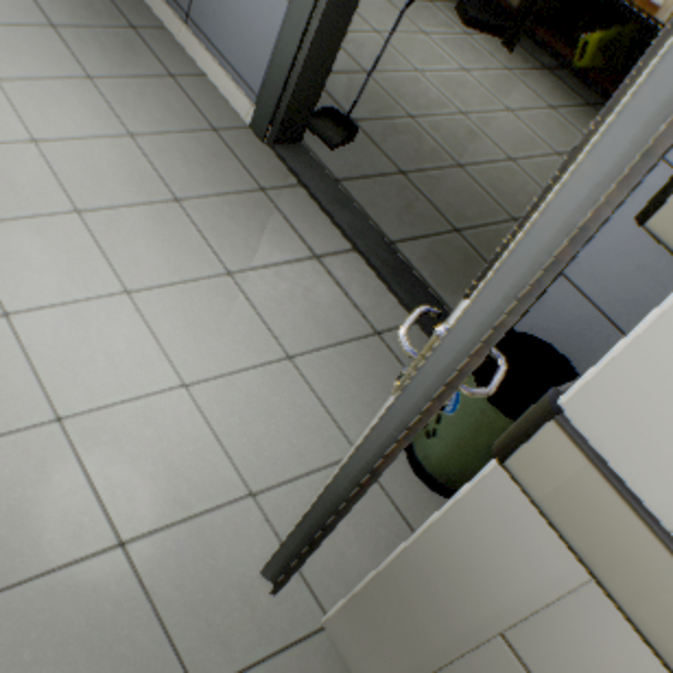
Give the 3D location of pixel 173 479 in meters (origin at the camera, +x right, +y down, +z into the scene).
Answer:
(-0.55, 0.49, 2.26)

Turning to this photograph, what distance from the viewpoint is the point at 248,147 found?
151 inches

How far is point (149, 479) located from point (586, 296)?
5.59 ft

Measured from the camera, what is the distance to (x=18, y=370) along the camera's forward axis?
229 centimetres

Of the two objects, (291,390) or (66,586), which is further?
(291,390)

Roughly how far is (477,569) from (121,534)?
3.52 ft

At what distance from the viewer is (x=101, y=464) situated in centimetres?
218

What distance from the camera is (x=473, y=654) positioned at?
5.66ft

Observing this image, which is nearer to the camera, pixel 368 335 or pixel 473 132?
pixel 368 335

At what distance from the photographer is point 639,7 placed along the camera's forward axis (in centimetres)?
553

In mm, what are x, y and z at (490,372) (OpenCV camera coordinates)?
(477, 135, 2392)

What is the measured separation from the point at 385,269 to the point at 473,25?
3.62m

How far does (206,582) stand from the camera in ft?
6.75

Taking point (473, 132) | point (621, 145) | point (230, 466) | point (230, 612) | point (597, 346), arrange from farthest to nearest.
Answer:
point (473, 132), point (597, 346), point (230, 466), point (230, 612), point (621, 145)

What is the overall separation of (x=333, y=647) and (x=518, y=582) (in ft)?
2.63

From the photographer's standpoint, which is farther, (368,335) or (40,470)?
(368,335)

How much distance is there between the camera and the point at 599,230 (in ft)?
8.84

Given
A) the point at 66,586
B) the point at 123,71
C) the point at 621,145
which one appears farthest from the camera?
the point at 123,71

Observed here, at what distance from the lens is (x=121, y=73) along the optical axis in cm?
386

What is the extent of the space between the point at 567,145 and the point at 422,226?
1.96 meters

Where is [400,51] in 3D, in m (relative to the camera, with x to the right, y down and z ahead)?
(0.40, -2.00, 5.48)

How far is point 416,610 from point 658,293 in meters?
1.42

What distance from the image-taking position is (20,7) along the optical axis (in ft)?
12.8
